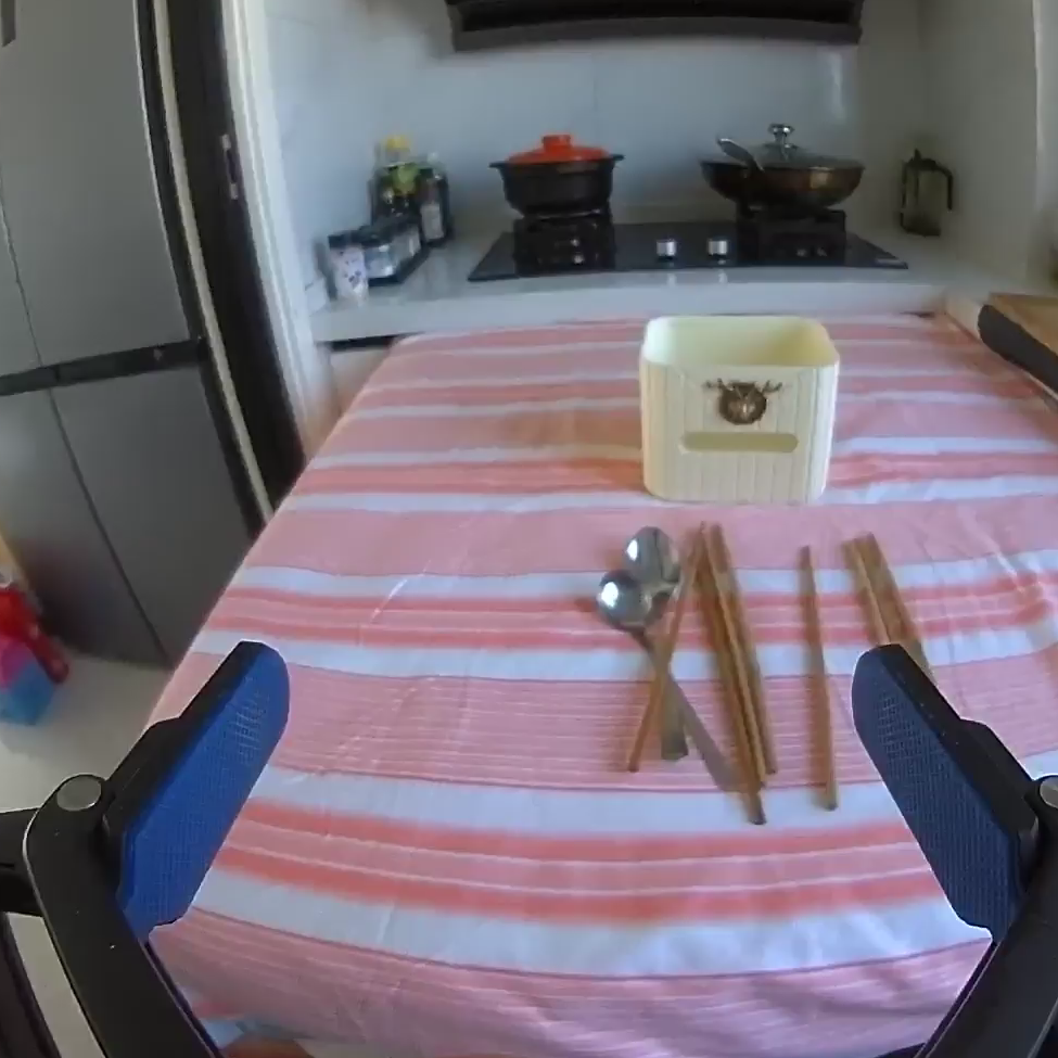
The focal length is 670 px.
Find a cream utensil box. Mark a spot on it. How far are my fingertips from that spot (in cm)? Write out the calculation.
Where the fingertips would meet: at (567, 632), depth ≈ 13.1 cm
Cream utensil box: at (739, 398), depth ≈ 51.4 cm
Forward = object depth − fingertip depth = 51.4 − 13.1 = 38.3 cm
Right of the fingertips ≈ 13.5 cm
Down from the fingertips ≈ -8.1 cm
Total distance = √(forward² + right² + down²) = √(38.3² + 13.5² + (-8.1)²) = 41.4 cm
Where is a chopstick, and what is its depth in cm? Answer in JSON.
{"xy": [805, 560], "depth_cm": 48.6}
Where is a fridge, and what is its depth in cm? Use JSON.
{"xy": [46, 231], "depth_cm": 87.4}
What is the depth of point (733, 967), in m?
0.230
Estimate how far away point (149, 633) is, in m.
1.328
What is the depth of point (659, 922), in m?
0.256
